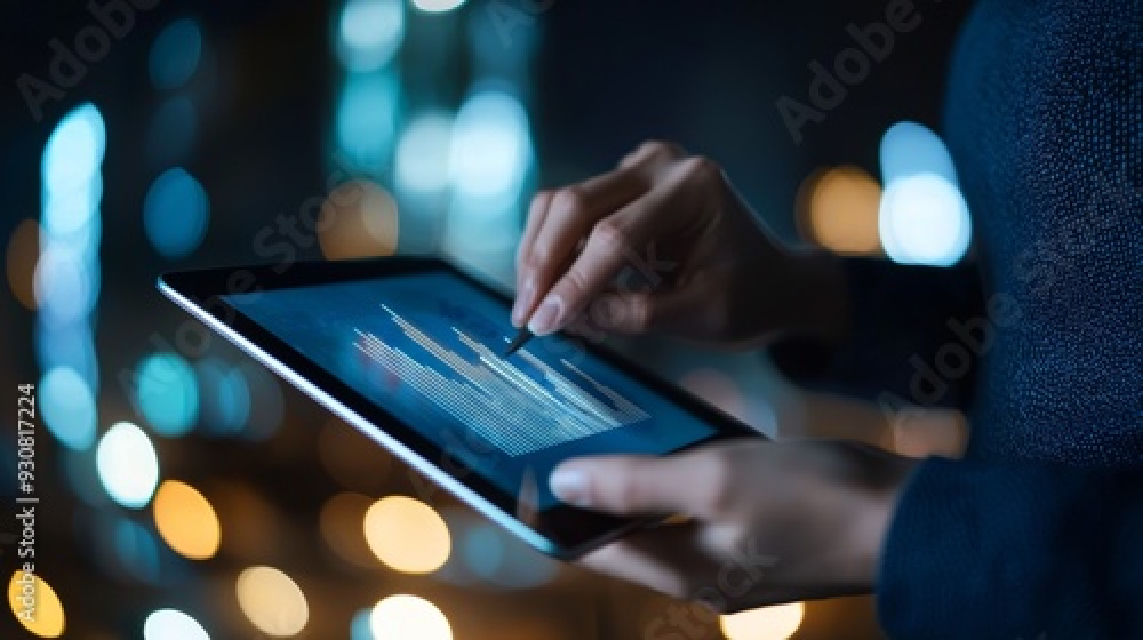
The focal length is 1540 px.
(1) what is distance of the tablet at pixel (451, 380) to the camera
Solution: approx. 22.6 in
